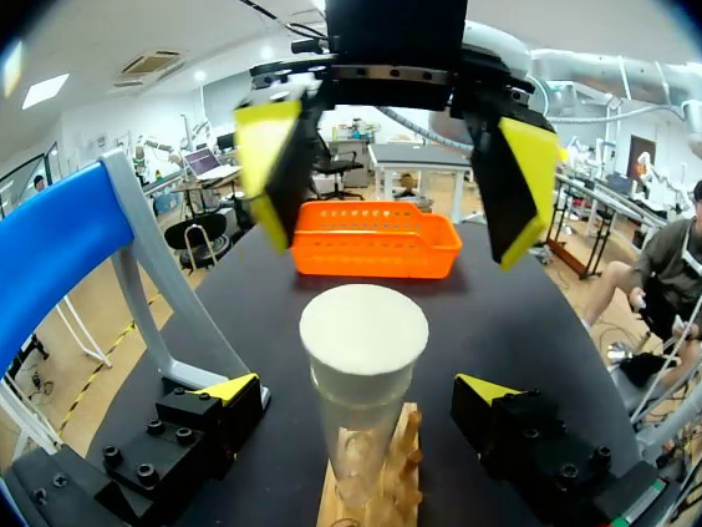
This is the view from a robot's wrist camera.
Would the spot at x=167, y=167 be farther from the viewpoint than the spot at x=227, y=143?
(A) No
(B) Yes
(A)

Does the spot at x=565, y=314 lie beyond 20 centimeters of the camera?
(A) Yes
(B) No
(A)

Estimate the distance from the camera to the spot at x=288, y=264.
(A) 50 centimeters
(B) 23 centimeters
(A)

